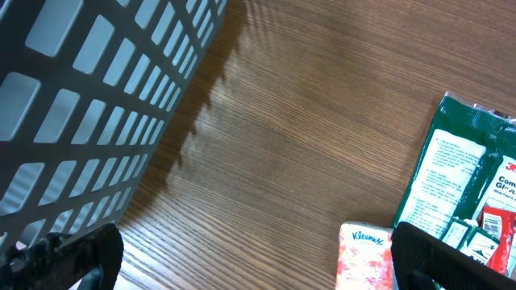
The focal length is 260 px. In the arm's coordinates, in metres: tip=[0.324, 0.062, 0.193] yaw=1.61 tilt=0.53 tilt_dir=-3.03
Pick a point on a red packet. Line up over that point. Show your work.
Red packet: pixel (498, 217)
Going straight down, the gripper lands at: (265, 188)
Error right in the picture: about 0.240 m
Error up in the picture: about -0.026 m
Picture right, in the arm's axes = (cos(yaw), sin(yaw)) = (cos(1.61), sin(1.61)) = (-0.039, 0.999)
Picture up, in the arm's axes = (-sin(yaw), cos(yaw)) = (-0.999, -0.039)
Move = error right * picture right + error up * picture up = 0.240 * (-0.039, 0.999) + (-0.026) * (-0.999, -0.039) = (0.017, 0.241) m
New position = tip + move = (0.324, 0.062) + (0.017, 0.241) = (0.341, 0.303) m
Distance to move = sqrt(0.017^2 + 0.241^2) = 0.242 m
Lined up before the move (within 0.02 m)? 0.242 >= 0.02, so no
